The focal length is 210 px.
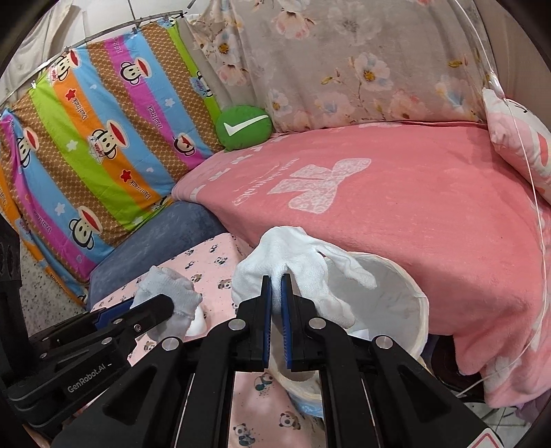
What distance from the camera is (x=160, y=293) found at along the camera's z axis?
13.8 centimetres

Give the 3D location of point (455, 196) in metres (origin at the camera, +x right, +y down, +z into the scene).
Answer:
(0.349, -0.068, 0.304)

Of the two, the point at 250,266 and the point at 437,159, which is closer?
the point at 250,266

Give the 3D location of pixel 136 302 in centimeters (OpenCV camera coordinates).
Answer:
(-11.0, 5.5, 13.4)

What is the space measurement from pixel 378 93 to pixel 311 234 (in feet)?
2.310

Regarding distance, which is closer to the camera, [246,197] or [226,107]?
[246,197]

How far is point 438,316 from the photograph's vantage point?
27.1 centimetres

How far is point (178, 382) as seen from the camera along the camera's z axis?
5.3cm

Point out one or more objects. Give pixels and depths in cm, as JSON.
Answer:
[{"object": "white bin", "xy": [422, 310], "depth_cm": 21.9}, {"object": "white glove", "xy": [293, 262], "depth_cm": 11.8}]

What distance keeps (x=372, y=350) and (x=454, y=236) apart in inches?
12.40

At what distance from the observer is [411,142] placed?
529 millimetres

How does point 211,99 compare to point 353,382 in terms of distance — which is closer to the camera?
point 353,382

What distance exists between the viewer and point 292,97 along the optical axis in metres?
0.953

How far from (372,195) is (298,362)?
41.8 cm

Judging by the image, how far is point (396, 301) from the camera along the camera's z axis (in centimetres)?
31.3

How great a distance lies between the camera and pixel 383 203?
38.3cm

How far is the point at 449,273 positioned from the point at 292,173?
522mm

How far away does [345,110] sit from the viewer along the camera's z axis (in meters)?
0.835
